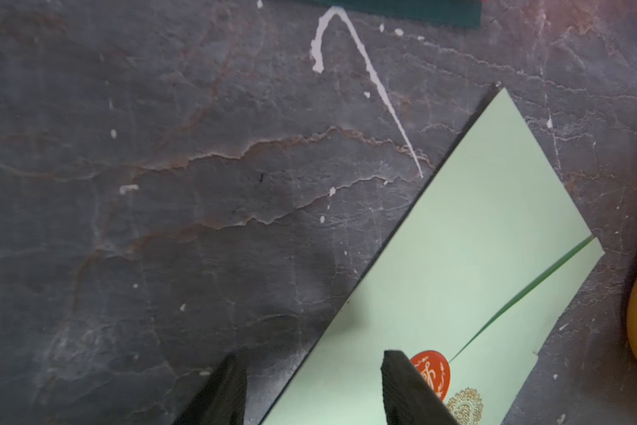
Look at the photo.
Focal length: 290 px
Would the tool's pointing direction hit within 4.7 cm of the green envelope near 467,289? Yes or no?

no

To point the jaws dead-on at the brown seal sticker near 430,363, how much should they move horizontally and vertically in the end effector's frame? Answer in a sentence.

Aligning the claw with the brown seal sticker near 430,363 in the tool frame takes 5.0 cm right and 2.3 cm down.

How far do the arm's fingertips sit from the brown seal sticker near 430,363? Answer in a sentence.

The distance from the fingertips to the brown seal sticker near 430,363 is 5.9 cm.

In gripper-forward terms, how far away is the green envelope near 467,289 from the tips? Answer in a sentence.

In the pointing direction, the distance still to close between the jaws and the green envelope near 467,289 is 3.6 cm.

